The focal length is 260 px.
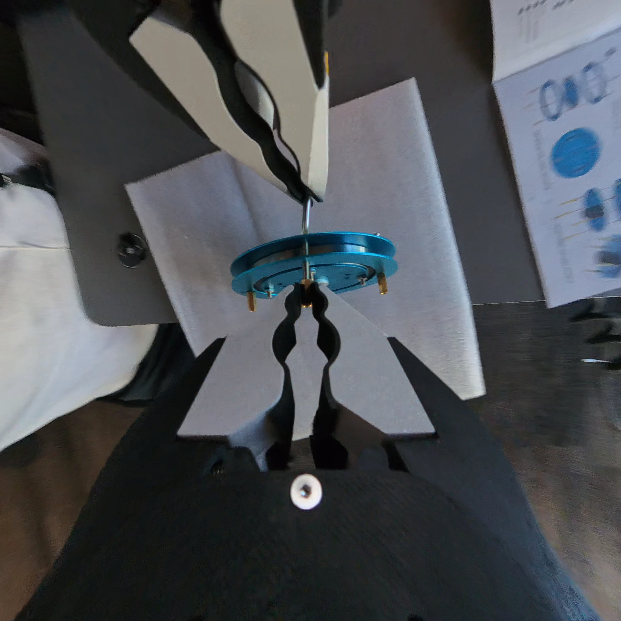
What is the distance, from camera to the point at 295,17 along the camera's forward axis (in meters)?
0.086

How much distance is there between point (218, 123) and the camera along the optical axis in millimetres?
120

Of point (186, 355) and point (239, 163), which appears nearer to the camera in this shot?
point (239, 163)

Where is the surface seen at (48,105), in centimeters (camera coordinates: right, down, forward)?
(-24.5, -19.1, 24.3)

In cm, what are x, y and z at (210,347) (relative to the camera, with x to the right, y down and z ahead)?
(-3.5, 1.3, 9.2)

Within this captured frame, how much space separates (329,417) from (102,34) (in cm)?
15.9

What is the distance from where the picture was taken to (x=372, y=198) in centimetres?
24.3

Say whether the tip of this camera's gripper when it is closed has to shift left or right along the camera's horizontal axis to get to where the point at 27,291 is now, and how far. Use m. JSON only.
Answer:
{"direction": "left", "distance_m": 0.248}

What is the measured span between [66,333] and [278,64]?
30.9 cm

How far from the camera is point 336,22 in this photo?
22.4 centimetres

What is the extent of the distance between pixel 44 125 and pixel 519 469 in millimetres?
1566

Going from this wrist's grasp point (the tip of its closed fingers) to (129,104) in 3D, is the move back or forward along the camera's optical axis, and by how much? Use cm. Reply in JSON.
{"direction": "forward", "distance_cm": 8.7}

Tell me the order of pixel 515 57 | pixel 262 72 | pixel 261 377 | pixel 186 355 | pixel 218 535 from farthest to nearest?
pixel 186 355, pixel 515 57, pixel 262 72, pixel 261 377, pixel 218 535

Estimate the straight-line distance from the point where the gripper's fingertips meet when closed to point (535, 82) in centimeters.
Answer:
27.6

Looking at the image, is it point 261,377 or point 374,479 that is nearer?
point 374,479

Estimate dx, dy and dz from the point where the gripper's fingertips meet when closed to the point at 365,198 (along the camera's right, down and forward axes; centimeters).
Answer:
(5.3, -9.1, 9.0)

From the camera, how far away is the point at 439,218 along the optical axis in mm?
245

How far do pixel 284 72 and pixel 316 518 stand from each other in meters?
0.139

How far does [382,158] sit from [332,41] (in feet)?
0.349

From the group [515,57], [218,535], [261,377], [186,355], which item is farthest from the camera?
[186,355]

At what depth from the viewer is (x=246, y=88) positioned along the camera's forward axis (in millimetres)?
131

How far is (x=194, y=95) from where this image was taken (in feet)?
0.364

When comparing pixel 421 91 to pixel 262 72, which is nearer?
pixel 262 72

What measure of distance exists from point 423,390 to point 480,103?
0.282 meters

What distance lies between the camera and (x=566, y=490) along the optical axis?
103.7 centimetres

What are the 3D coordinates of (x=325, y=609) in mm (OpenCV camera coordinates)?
(2, 43, 38)

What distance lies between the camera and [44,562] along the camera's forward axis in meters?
1.235
